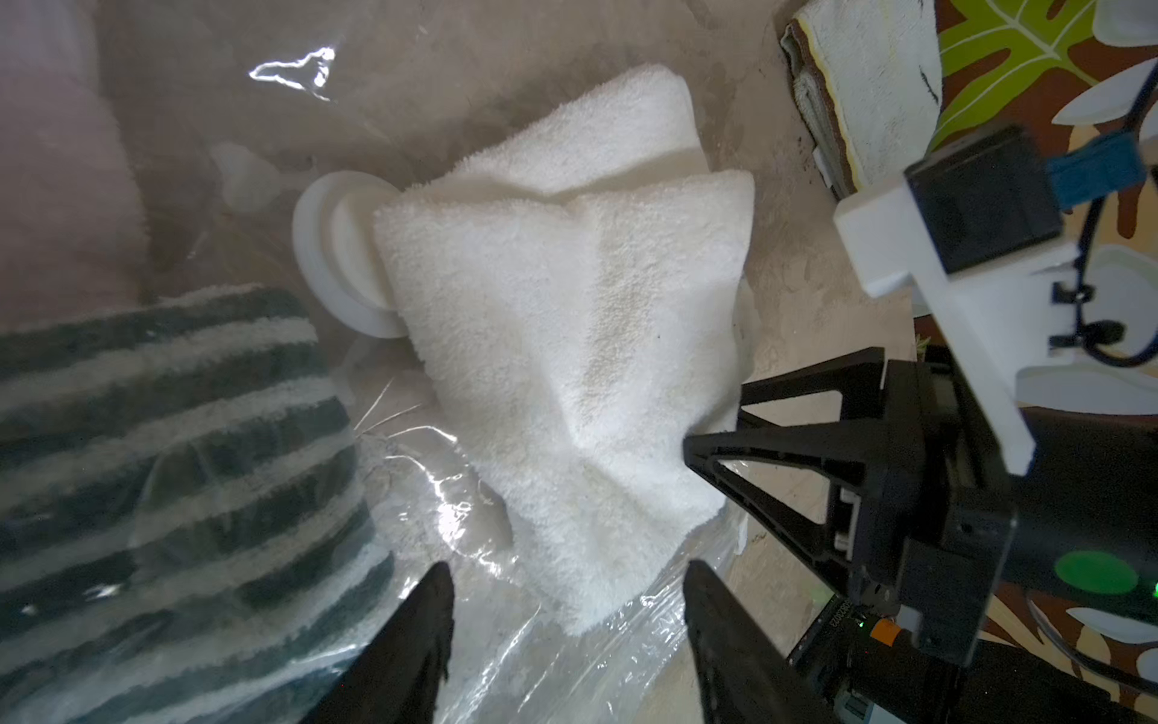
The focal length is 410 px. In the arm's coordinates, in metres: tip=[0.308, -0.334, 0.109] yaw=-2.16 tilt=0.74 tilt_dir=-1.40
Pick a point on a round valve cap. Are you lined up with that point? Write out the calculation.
Round valve cap: at (332, 263)
Spot straight below the gripper: (454, 483)
Error right in the picture ≈ -0.046 m
Error up in the picture ≈ 0.078 m
Picture right, in the arm's axes = (cos(yaw), sin(yaw)) = (cos(-2.16), sin(-2.16)) = (-0.556, -0.831)
Picture up, in the arm's axes = (-sin(yaw), cos(yaw)) = (0.831, -0.556)
Move = error right * picture right + error up * picture up = -0.046 * (-0.556, -0.831) + 0.078 * (0.831, -0.556) = (0.090, -0.005) m
Goal = tip + move = (0.308, -0.334) + (0.090, -0.005) = (0.398, -0.339) m
Distance to move = sqrt(0.090^2 + (-0.005)^2) = 0.090 m
Lined up (within 0.02 m)? 0.090 >= 0.02, so no
